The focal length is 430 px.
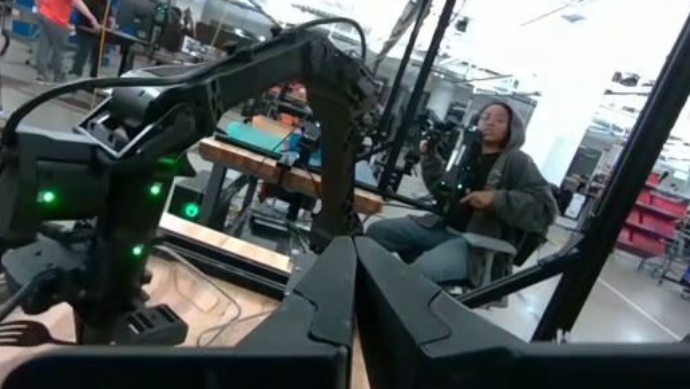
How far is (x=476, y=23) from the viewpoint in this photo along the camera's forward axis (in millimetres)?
5120

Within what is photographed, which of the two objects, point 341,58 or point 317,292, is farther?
point 341,58

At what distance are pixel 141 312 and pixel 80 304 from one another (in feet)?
0.168

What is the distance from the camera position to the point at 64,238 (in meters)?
0.354

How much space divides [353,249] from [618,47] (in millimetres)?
5772

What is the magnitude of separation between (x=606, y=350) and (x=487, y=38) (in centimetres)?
569.4

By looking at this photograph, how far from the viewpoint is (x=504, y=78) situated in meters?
5.292

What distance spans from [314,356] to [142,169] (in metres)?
0.339

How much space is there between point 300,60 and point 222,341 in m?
0.371

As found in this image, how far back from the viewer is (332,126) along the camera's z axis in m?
0.557

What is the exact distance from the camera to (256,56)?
0.420 metres

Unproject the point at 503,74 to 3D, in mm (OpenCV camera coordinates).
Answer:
(1894, -1447, 5279)

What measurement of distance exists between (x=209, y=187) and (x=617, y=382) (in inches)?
80.17

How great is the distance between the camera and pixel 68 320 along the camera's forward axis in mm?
489

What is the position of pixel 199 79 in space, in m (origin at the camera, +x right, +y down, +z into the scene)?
(-0.127, -0.100, 0.367)

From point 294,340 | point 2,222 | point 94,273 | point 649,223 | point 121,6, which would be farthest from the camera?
point 649,223

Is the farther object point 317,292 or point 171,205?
point 171,205

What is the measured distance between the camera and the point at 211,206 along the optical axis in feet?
6.713

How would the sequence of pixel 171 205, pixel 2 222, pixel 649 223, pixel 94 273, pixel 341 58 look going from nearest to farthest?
1. pixel 2 222
2. pixel 94 273
3. pixel 341 58
4. pixel 171 205
5. pixel 649 223

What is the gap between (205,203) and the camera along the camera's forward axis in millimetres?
2045

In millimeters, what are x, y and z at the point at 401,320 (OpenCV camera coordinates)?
(9, 19, 67)

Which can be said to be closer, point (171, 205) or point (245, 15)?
point (171, 205)

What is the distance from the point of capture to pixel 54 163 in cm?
29.2
